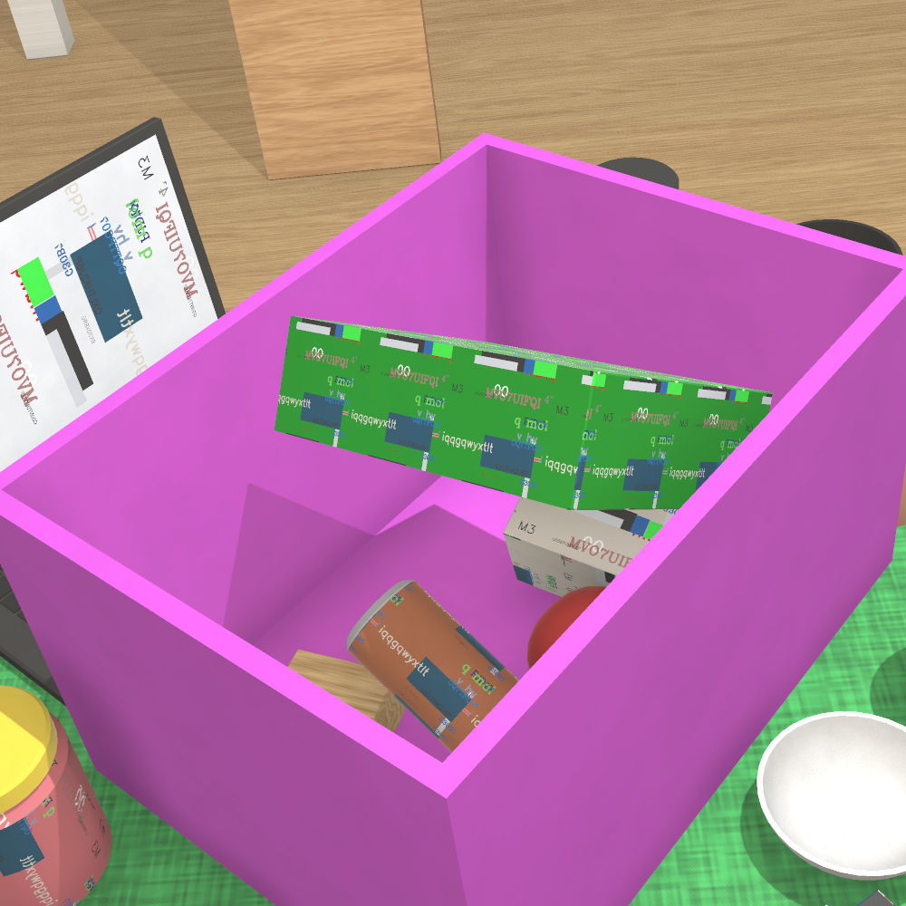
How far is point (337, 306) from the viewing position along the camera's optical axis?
80.9 centimetres

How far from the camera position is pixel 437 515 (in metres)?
0.933

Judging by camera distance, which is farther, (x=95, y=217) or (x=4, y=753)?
(x=95, y=217)

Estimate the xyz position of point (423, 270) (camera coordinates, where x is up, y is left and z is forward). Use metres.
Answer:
(0.114, 0.018, 0.861)

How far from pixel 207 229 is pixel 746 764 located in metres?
2.403

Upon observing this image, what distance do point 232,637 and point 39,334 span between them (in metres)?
0.465

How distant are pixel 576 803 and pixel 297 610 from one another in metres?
0.323

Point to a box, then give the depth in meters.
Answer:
[512,415], 0.625 meters

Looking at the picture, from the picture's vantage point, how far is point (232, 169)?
3.155 metres

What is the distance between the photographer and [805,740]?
0.742 m

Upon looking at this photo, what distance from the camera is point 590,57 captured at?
11.108 ft

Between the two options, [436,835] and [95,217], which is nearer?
[436,835]

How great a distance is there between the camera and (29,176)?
3.240 meters

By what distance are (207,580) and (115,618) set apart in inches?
7.08

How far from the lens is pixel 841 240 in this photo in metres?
0.743

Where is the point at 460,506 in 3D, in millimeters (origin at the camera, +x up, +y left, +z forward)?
(-37, -5, 936)

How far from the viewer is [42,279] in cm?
95.2

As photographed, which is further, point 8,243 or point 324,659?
point 8,243
